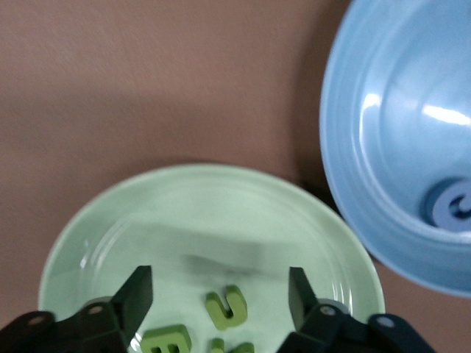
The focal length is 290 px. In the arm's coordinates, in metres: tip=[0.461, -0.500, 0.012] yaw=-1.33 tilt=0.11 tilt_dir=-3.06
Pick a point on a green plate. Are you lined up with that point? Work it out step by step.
Green plate: at (213, 227)
Spot straight below the gripper: (221, 273)
Offset right in the image ≈ -0.004 m
Offset up in the image ≈ 0.032 m
Image right, in the arm's axes = (cos(yaw), sin(yaw)) = (cos(-1.33), sin(-1.33)) = (0.238, -0.971)
Image up, in the arm's axes = (-sin(yaw), cos(yaw)) = (0.971, 0.238)
Move = offset right · image right + offset up · image up = -0.004 · (0.238, -0.971) + 0.032 · (0.971, 0.238) = (0.030, 0.011) m
Target = tip + move = (0.461, -0.500) + (0.030, 0.011) = (0.491, -0.489) m
Length of the move = √(0.030² + 0.011²) = 0.032 m
Lined up (within 0.02 m)? 0.032 ≥ 0.02, so no
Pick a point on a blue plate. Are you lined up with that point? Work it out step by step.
Blue plate: at (396, 101)
Spot straight below the gripper: (221, 273)
Offset right in the image ≈ 0.096 m
Offset up in the image ≈ 0.103 m
Image right, in the arm's axes = (cos(yaw), sin(yaw)) = (cos(-1.33), sin(-1.33)) = (0.238, -0.971)
Image up, in the arm's axes = (-sin(yaw), cos(yaw)) = (0.971, 0.238)
Move = offset right · image right + offset up · image up = 0.096 · (0.238, -0.971) + 0.103 · (0.971, 0.238) = (0.123, -0.069) m
Target = tip + move = (0.461, -0.500) + (0.123, -0.069) = (0.584, -0.569) m
Length of the move = √(0.123² + (-0.069)²) = 0.141 m
Lined up (within 0.02 m)? 0.141 ≥ 0.02, so no
